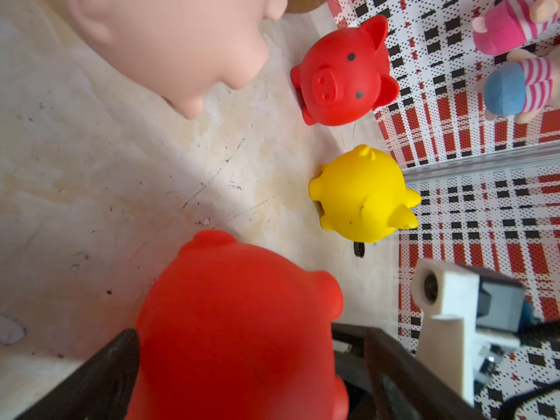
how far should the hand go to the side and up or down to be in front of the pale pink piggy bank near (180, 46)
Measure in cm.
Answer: left 3.1 and up 10.1
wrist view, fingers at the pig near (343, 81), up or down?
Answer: up
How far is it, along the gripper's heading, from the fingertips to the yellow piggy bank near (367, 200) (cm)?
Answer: 18.3
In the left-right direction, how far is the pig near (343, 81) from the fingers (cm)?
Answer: right 10.1
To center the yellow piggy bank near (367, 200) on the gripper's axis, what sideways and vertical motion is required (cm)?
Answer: right 13.4 and down 2.7
